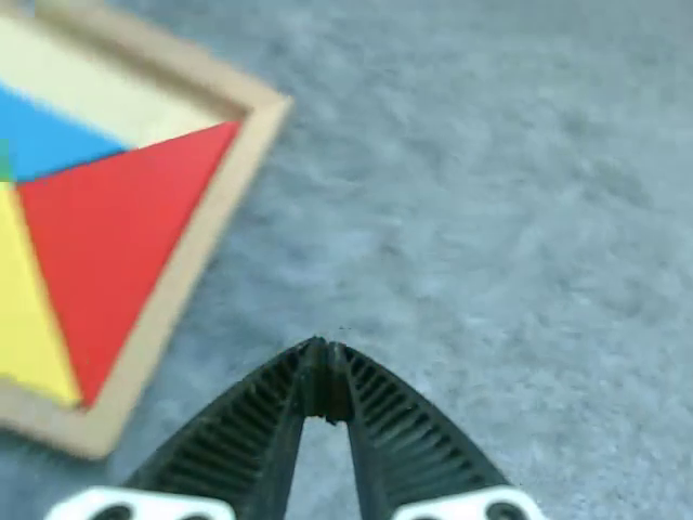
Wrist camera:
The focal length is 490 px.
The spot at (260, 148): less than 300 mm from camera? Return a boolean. true
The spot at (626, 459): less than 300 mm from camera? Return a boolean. true
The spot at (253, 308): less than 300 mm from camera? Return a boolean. true
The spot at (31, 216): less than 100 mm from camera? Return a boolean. false
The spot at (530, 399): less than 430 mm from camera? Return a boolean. true
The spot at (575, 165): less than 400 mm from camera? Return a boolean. true
